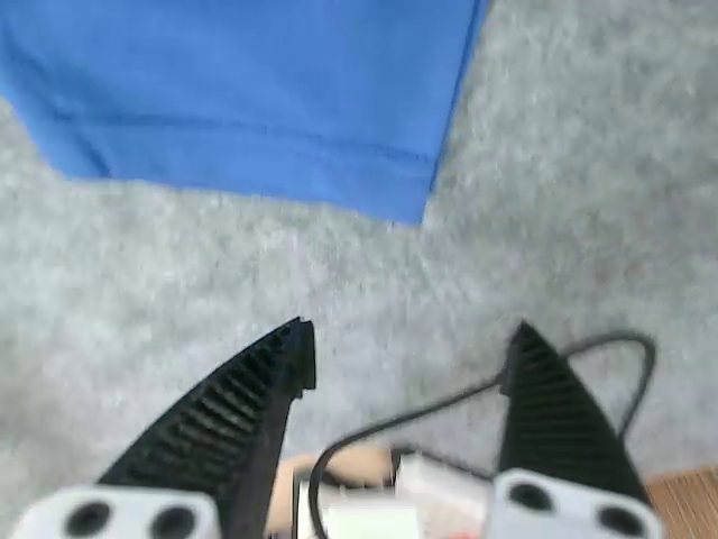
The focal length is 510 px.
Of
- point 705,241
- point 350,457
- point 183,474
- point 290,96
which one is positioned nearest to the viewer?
point 183,474

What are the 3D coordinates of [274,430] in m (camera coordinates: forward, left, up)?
(0.103, 0.016, -0.034)

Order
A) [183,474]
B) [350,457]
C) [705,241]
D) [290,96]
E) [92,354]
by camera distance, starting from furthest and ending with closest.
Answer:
[350,457], [92,354], [705,241], [290,96], [183,474]

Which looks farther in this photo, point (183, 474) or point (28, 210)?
point (28, 210)

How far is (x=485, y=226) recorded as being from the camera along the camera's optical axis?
15.4 cm

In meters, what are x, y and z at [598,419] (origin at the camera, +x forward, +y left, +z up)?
(0.095, -0.046, -0.029)

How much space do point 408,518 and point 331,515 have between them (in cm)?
3.6

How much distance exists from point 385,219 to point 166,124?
6.4cm

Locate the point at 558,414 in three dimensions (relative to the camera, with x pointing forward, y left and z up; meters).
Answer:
(0.096, -0.039, -0.028)

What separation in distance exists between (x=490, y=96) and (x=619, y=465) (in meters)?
0.09

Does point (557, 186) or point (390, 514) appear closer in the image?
point (557, 186)

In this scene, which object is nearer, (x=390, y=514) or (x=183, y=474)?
(x=183, y=474)

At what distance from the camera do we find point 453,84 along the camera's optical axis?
0.405ft

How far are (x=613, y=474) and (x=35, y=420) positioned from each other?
22.9cm

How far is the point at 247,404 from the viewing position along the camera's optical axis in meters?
0.10

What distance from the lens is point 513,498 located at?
77 mm

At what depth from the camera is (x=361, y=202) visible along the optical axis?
0.14 m

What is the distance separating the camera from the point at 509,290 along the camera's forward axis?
0.560ft

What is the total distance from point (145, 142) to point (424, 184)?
76 mm

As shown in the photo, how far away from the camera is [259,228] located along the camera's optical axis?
0.15m

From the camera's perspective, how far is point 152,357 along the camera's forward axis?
194 millimetres

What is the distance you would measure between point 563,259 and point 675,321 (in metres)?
0.05

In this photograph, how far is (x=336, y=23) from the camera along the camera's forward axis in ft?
0.38
